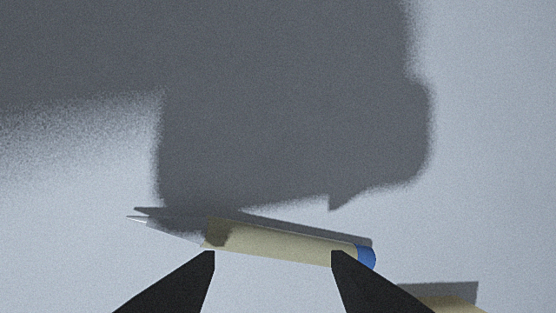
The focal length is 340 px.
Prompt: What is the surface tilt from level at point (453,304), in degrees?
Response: 90 degrees

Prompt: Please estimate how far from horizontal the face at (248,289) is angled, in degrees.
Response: 0 degrees

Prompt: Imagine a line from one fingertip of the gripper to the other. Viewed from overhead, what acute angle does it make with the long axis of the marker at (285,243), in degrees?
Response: 16 degrees

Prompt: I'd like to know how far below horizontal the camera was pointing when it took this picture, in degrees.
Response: 70 degrees

